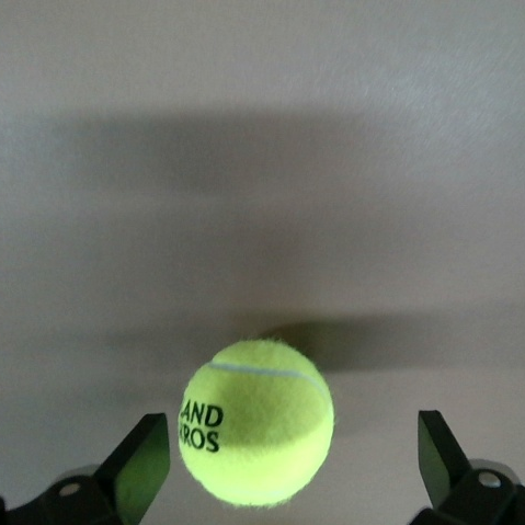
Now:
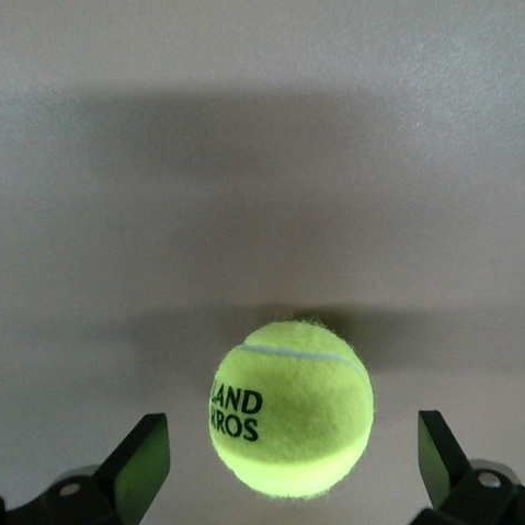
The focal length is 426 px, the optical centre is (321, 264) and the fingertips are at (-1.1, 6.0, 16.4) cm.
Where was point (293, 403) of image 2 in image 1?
[251, 417]
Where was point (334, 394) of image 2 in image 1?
[290, 407]
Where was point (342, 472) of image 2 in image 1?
[302, 482]
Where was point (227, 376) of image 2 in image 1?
[193, 392]
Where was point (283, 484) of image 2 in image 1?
[245, 494]
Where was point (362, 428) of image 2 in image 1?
[319, 438]
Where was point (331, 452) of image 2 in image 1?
[288, 462]
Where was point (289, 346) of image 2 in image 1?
[250, 364]
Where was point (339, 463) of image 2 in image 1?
[297, 472]
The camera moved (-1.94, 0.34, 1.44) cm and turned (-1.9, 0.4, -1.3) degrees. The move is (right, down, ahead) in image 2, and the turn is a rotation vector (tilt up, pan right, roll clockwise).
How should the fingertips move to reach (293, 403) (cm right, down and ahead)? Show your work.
In image 1: (251, 417)
Lens distortion: small
Without the rotation = (251, 417) rotated by (1.9, -0.4, 1.3) degrees = (245, 400)
Shift in x = 245 - 293 = -48 px
Pixels from centre = 245 - 321 = -76 px
Depth = (focal length * move right - pixels from centre * move ahead) / shift = (426 * (-1.94) - (-76) * 1.44) / (-48) = (-826.44 - (-109.44)) / (-48) = -717 / (-48) = 14.9 cm
Right of the camera = (x - centre x) * depth / focal length = (293 - 321) * 14.9 / 426 = -1.0 cm
Down from the camera = (y - centre y) * depth / focal length = (403 - 264) * 14.9 / 426 = 4.9 cm
From the fingertips = (right, down, depth) - fingertips = (-1.0, 4.9, 14.9) - (-1.1, 6.0, 16.4) = (0.1, -1.1, -1.5) cm
Between the fingers? maybe
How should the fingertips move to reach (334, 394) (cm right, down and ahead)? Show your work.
In image 1: (290, 407)
Lens distortion: small
Without the rotation = (290, 407) rotated by (1.9, -0.4, 1.3) degrees = (284, 391)
Shift in x = 284 - 334 = -50 px
Pixels from centre = 284 - 321 = -37 px
Depth = (focal length * move right - pixels from centre * move ahead) / shift = (426 * (-1.94) - (-37) * 1.44) / (-50) = (-826.44 - (-53.28)) / (-50) = -773.16 / (-50) = 15.5 cm
Right of the camera = (x - centre x) * depth / focal length = (334 - 321) * 15.5 / 426 = 0.5 cm
Down from the camera = (y - centre y) * depth / focal length = (394 - 264) * 15.5 / 426 = 4.7 cm
From the fingertips = (right, down, depth) - fingertips = (0.5, 4.7, 15.5) - (-1.1, 6.0, 16.4) = (1.6, -1.3, -0.9) cm
Between the fingers? maybe
